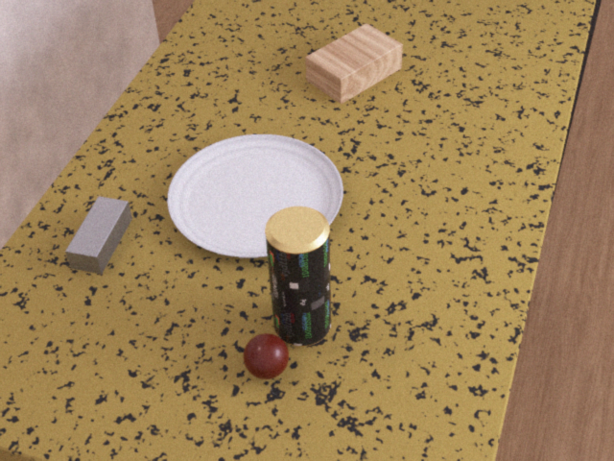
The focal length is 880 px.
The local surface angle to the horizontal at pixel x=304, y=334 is 90°.
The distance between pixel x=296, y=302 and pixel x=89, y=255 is 22.7 centimetres.
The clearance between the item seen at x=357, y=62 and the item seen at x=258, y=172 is 9.3 centimetres.
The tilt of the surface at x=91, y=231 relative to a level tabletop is 0°.
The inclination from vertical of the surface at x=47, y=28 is 0°.
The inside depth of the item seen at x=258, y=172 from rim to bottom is 1.1 centimetres.
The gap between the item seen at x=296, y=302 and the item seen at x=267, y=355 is 1.1 centimetres.
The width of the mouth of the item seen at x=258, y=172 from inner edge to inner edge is 17.9 centimetres.
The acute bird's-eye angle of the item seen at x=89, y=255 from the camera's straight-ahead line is 17°.
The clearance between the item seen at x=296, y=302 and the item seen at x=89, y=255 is 18.2 centimetres.
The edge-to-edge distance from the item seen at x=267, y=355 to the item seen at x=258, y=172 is 10.1 centimetres.
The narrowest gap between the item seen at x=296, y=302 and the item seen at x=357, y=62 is 30.0 centimetres.
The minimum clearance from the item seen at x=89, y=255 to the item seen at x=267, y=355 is 18.2 centimetres.
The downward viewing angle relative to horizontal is 47°.
